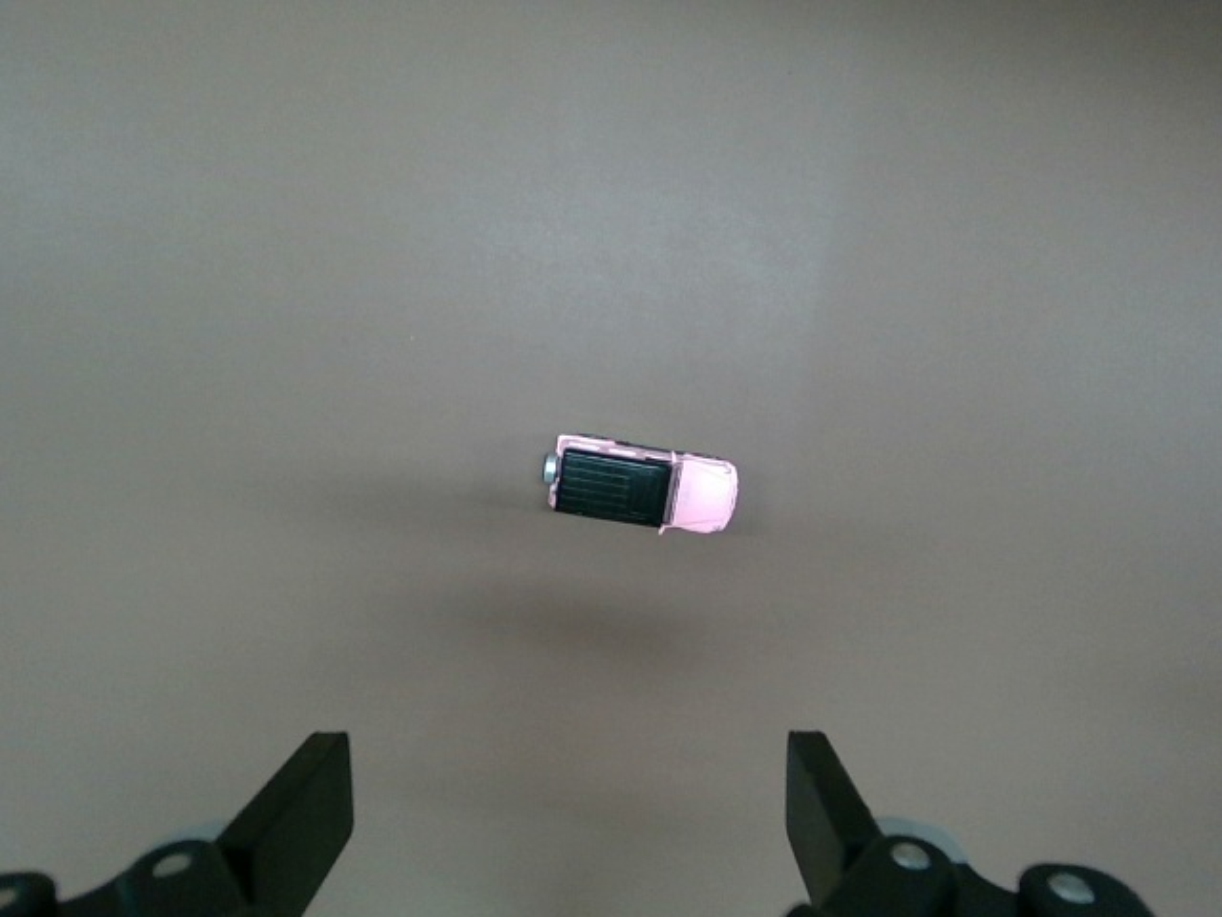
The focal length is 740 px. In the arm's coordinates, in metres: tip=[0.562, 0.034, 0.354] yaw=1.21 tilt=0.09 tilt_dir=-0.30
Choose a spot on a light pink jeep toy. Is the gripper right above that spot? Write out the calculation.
Light pink jeep toy: pixel (600, 478)
Spot straight below the gripper: (597, 480)
Offset right in the picture: about 0.002 m
Offset up in the picture: about 0.002 m
Picture right, in the arm's axes = (cos(yaw), sin(yaw)) = (cos(1.21), sin(1.21)) = (0.353, 0.936)
Picture up, in the arm's axes = (-sin(yaw), cos(yaw)) = (-0.936, 0.353)
Move = offset right * picture right + offset up * picture up = 0.002 * (0.353, 0.936) + 0.002 * (-0.936, 0.353) = (-0.001, 0.003) m
Goal = tip + move = (0.562, 0.034) + (-0.001, 0.003) = (0.561, 0.037) m
Distance to move = sqrt((-0.001)^2 + 0.003^2) = 0.003 m
Lined up (within 0.02 m)? 0.003 < 0.02, so yes
